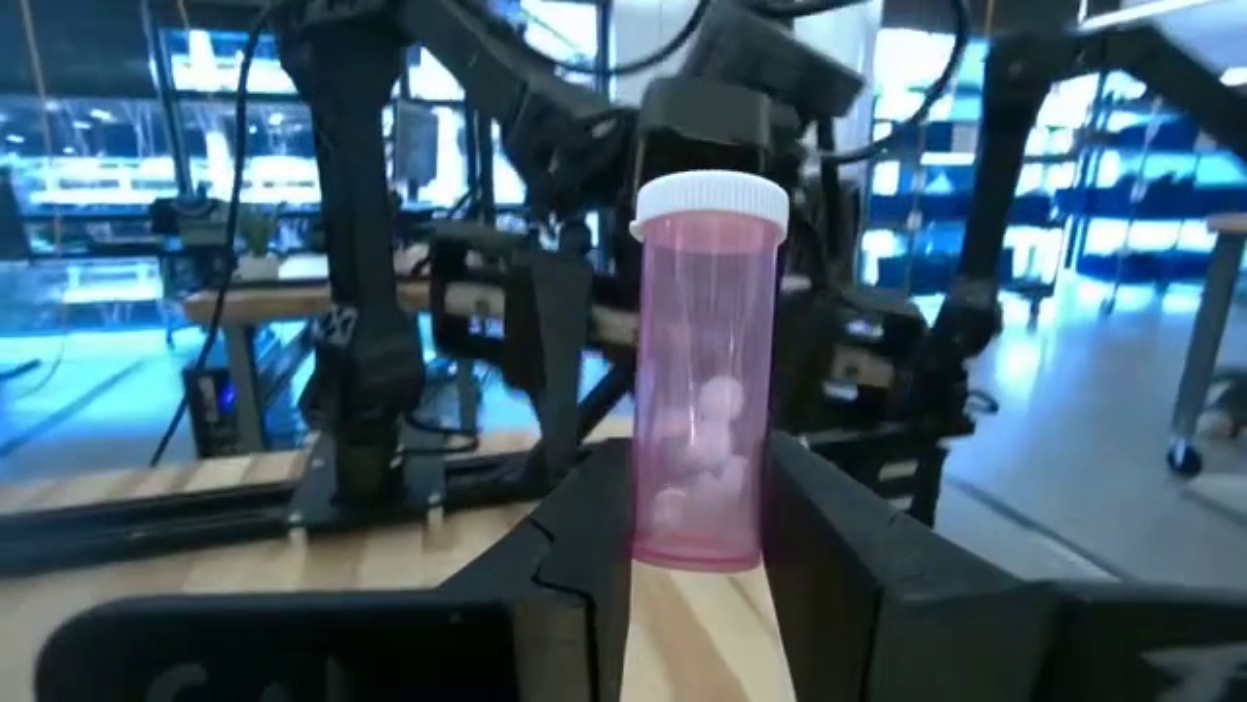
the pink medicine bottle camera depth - 3.9 inches.
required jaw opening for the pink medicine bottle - 0.9 inches.
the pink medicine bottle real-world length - 2.4 inches.
